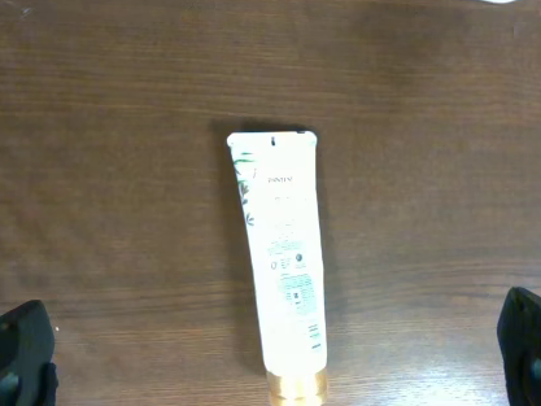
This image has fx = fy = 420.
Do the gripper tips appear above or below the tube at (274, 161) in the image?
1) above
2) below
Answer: 2
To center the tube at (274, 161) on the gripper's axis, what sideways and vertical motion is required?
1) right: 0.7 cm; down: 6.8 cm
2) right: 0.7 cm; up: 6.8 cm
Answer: 1
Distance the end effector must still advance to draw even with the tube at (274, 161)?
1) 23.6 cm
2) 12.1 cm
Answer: 1
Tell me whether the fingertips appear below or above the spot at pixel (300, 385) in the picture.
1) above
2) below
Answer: 1
